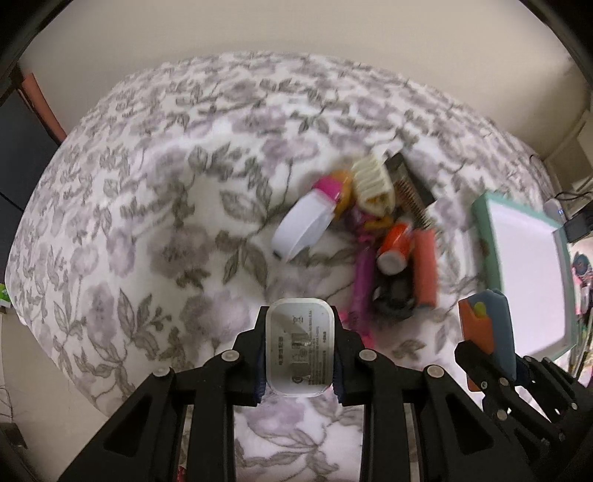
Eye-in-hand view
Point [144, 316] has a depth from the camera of 7.1 inches.
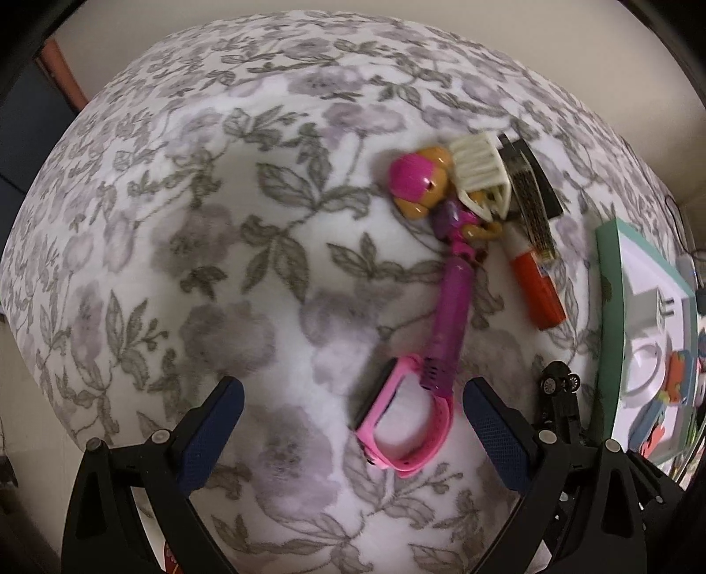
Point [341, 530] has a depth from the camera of 4.8 inches.
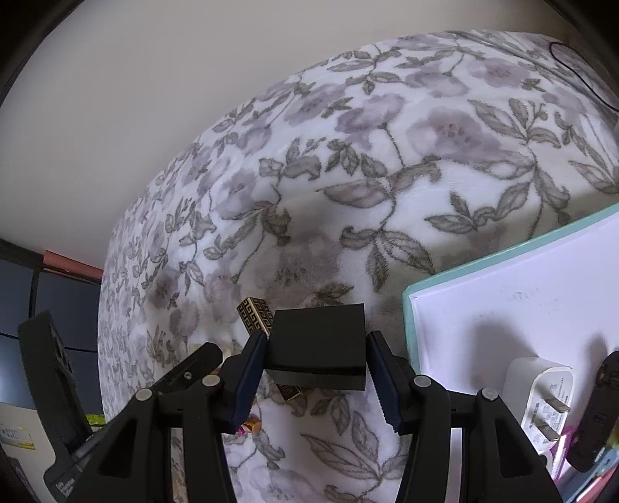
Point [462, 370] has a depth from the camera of 4.2 inches.
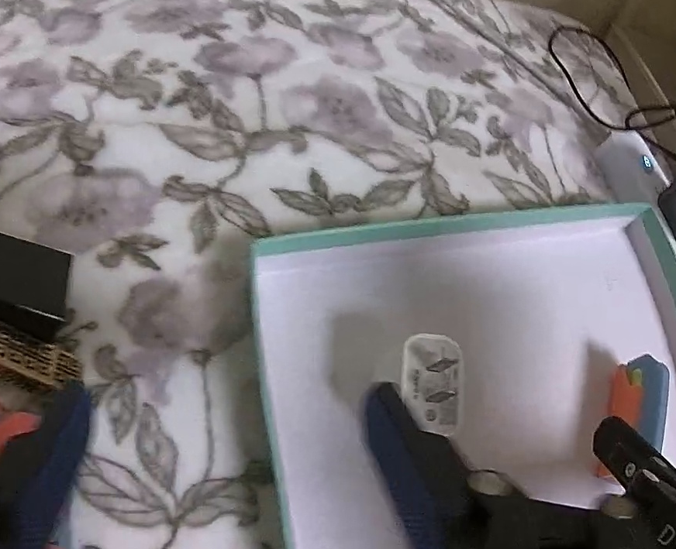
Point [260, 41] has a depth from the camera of 12.2 inches.
